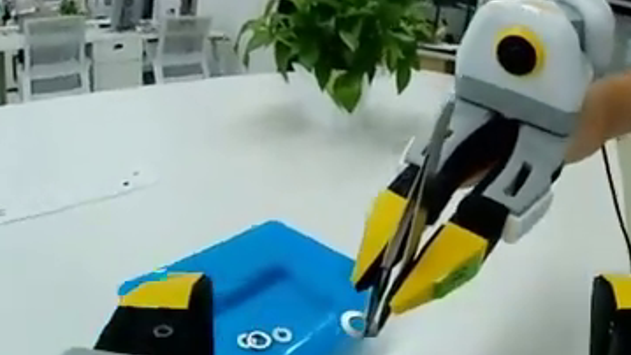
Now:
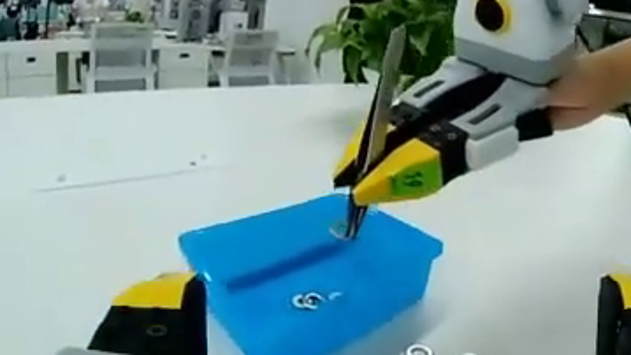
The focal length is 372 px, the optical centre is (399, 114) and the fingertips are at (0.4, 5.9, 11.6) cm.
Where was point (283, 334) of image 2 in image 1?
out of view
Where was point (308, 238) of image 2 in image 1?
[249, 269]
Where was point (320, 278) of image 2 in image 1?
[266, 314]
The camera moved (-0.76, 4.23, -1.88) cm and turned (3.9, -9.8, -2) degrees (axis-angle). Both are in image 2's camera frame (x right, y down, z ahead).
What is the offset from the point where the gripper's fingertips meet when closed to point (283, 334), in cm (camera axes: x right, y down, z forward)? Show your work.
Match in image 1: out of view, so can't triangulate
Depth ≈ 16.3 cm
Right of the camera ≈ -6.0 cm
Down from the camera ≈ 11.5 cm
From the fingertips = (right, down, depth) - fingertips = (-6.0, 11.5, 16.3) - (0.4, 5.9, 11.6) = (-6.4, 5.6, 4.7) cm
Between the fingers? no
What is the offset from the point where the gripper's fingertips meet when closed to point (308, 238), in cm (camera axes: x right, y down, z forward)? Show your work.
Match in image 1: (249, 269)
Lens distortion: too large to triangulate
Depth ≈ 31.5 cm
Right of the camera ≈ -8.2 cm
Down from the camera ≈ 11.1 cm
From the fingertips = (right, down, depth) - fingertips = (-8.2, 11.1, 31.5) - (0.4, 5.9, 11.6) = (-8.6, 5.2, 19.9) cm
Between the fingers? no
